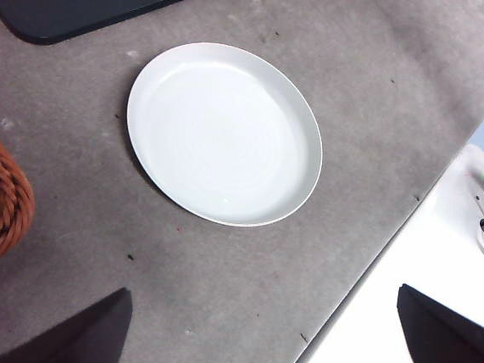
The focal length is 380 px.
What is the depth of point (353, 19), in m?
0.512
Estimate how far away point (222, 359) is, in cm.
30.0
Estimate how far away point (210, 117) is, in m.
0.363
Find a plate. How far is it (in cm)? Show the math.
Pixel: (224, 131)
Edge pixels: (151, 61), (298, 208)
Span in pixels = sqrt((298 - 151)^2 + (208 - 61)^2) = 208 px
Actual span ≈ 18.6 cm
Depth = focal length * actual span / span in pixels = 380 * 18.6 / 208 = 34.0 cm
